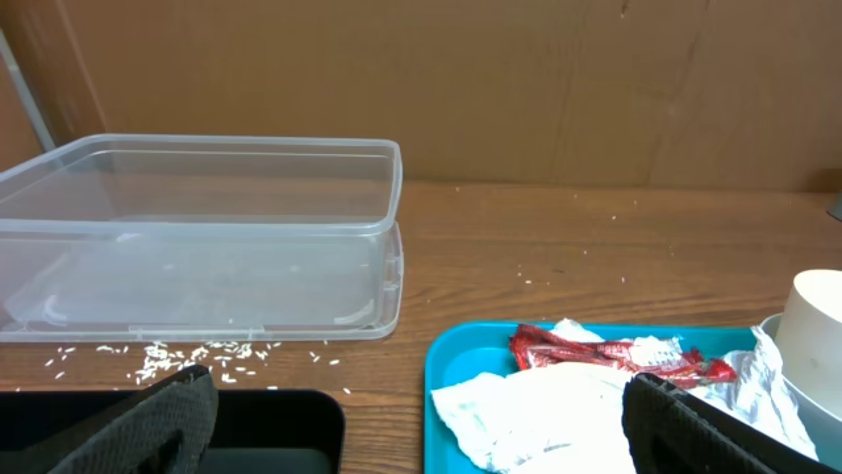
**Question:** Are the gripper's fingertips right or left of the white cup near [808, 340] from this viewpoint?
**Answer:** Left.

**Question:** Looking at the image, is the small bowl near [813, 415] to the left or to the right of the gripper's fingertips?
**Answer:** Right.

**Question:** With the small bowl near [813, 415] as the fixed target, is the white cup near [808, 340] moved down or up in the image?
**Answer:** Down.

